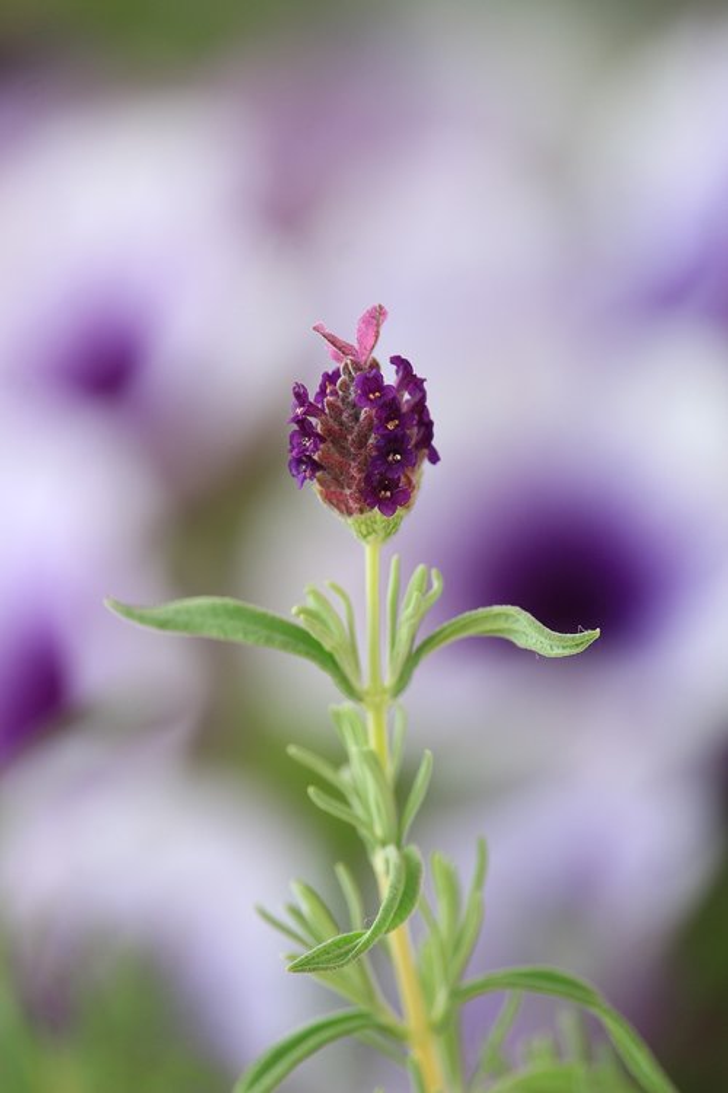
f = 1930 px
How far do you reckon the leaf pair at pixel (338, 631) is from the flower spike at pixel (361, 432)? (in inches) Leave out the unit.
1.0
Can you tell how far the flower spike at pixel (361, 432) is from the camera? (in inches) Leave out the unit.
7.3
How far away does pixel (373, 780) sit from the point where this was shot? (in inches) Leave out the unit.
8.0
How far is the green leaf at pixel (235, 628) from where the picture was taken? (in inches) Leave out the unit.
7.5
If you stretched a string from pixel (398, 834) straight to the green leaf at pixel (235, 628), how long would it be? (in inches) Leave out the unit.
1.3
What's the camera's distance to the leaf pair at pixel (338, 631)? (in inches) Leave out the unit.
8.0
